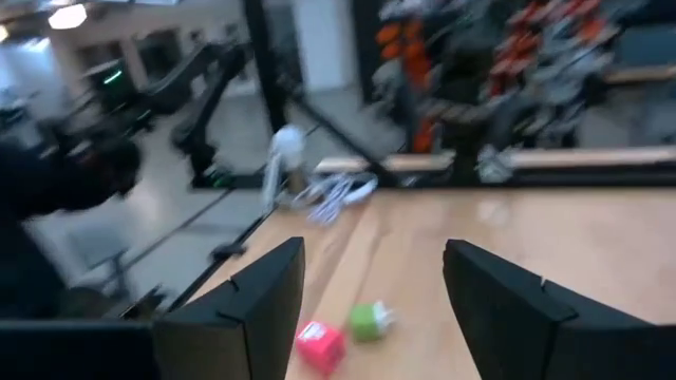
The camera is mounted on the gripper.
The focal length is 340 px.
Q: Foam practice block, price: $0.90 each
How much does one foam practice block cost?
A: One foam practice block costs $0.90.
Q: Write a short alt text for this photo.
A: A blurry view past two black gripper fingers towards small colourful objects on a table in a robotics workspace.
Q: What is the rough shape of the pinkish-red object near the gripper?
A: Roughly a cube
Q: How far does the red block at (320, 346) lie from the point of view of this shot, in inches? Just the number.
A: 12.6
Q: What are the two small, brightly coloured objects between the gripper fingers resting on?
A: A wooden tabletop
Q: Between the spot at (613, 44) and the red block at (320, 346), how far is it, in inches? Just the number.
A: 86.2
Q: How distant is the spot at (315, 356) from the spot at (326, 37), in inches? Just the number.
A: 188.8
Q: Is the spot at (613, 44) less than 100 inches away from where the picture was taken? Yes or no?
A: Yes.
